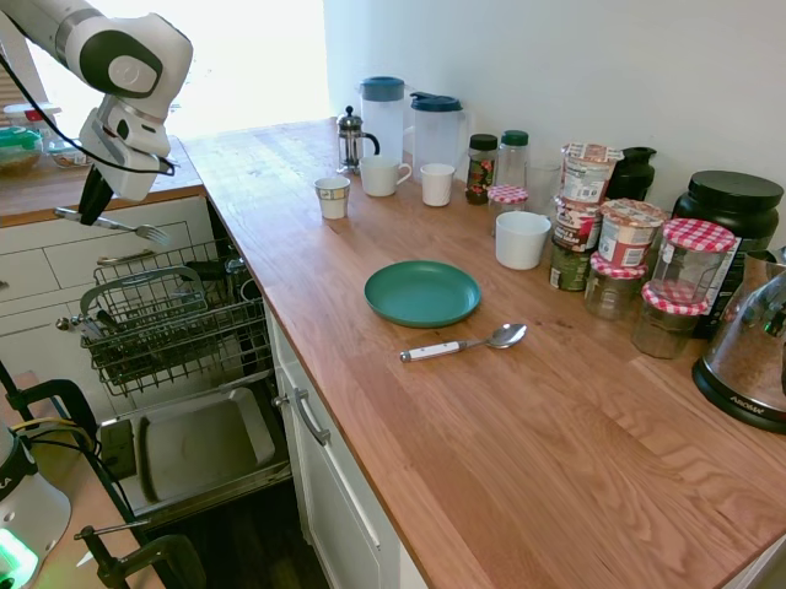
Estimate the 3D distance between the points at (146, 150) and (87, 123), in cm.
17.9
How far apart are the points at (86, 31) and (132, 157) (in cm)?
16.6
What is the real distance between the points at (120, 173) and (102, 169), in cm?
5.9
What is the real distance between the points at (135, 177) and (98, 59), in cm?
16.5
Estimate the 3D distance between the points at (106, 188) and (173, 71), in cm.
22.0
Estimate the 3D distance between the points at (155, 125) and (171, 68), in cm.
9.2
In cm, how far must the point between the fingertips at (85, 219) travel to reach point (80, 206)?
2.2
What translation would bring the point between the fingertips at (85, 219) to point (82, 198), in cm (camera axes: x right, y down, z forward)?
0.4, -3.3, -1.2
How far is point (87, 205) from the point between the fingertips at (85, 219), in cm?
3.6
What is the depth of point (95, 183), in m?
0.779
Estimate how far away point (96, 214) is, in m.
0.802
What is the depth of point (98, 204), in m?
0.791
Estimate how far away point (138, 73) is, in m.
0.657
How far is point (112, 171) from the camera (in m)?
0.738
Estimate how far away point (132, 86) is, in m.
0.662
